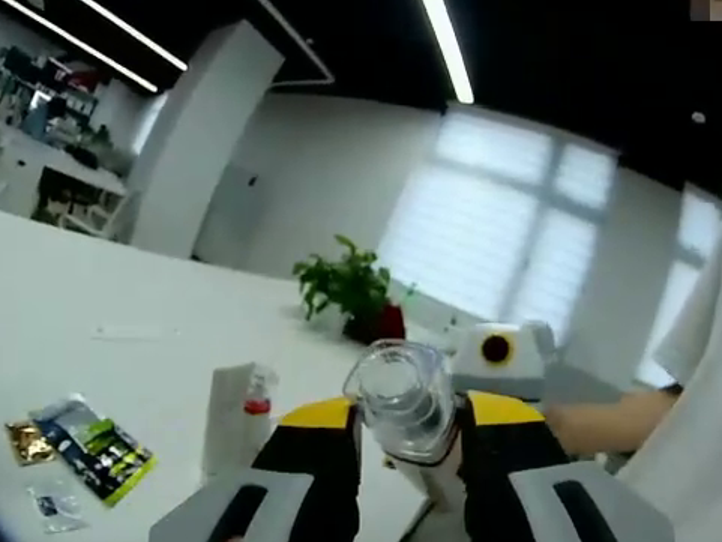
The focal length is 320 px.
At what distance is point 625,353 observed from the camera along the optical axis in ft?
6.007

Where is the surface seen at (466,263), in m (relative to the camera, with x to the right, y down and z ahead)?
(0.843, -0.056, 2.474)

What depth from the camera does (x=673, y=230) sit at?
5.614 feet

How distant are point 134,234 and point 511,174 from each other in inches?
133.76

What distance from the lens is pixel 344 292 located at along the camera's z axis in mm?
1116

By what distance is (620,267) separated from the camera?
1927 millimetres

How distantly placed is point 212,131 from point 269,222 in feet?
3.747

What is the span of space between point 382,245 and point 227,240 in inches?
74.46

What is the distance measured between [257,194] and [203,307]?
9.193 feet

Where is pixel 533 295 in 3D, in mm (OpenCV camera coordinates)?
(1337, 206, 2229)

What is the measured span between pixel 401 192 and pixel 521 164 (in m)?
1.099

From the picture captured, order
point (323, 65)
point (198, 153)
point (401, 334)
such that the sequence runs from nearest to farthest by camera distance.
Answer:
point (401, 334)
point (198, 153)
point (323, 65)

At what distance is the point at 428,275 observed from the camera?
2585 mm

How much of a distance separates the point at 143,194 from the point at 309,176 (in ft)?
5.598

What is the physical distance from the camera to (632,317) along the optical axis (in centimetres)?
183.5

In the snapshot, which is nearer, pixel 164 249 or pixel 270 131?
pixel 164 249

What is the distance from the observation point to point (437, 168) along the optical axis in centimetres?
266.0

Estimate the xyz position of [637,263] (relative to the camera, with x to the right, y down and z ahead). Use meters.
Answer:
(2.208, -0.019, 1.862)

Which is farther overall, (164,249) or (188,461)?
(164,249)

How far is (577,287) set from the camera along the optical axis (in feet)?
6.822

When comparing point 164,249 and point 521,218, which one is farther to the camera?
point 164,249

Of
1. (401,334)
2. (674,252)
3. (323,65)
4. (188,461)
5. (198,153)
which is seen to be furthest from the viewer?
(323,65)

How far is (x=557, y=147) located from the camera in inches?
88.25
